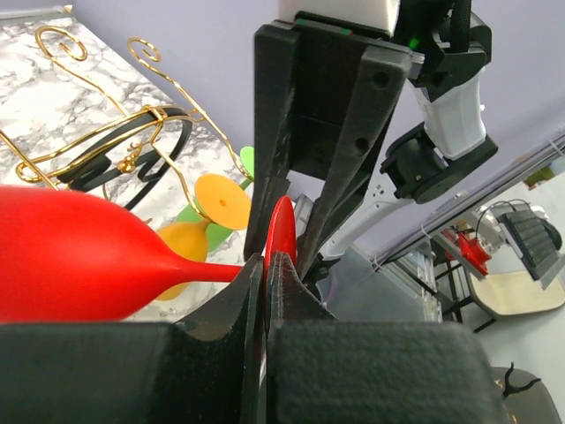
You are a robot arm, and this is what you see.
The picture puts the spot at (274,196) at a depth of 20.7 centimetres.
The segment joining the spot at (331,174) and the spot at (139,279) has a length of 10.7 centimetres.
As for the spot at (331,174) and the spot at (419,50), the farther away is the spot at (419,50).
The estimated depth of the spot at (451,17) from the camera is 23.9 centimetres.
